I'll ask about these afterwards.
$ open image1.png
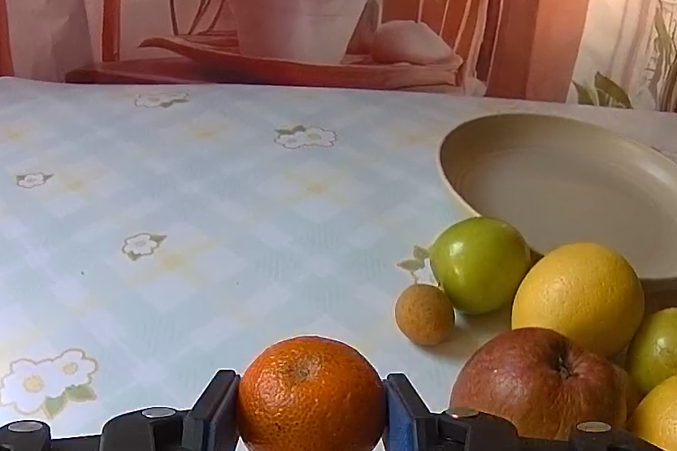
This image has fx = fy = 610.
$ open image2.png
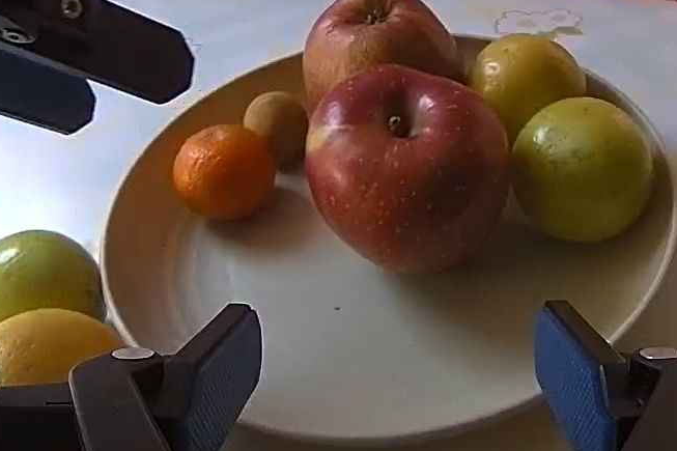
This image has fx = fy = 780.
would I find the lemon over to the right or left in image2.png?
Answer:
left
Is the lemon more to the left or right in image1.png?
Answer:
right
